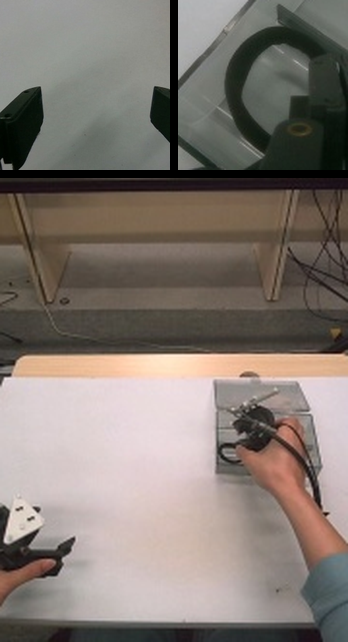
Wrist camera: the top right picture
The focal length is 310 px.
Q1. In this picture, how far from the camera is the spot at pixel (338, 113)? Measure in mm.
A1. 73 mm

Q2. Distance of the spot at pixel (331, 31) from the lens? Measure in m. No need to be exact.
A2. 0.15 m

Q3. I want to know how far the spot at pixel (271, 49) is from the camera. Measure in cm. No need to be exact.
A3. 15 cm

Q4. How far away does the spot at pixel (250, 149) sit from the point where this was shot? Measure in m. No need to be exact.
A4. 0.14 m

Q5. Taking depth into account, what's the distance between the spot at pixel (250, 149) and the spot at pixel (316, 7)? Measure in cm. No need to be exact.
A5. 7 cm

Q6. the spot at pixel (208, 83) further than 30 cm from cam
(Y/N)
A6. N

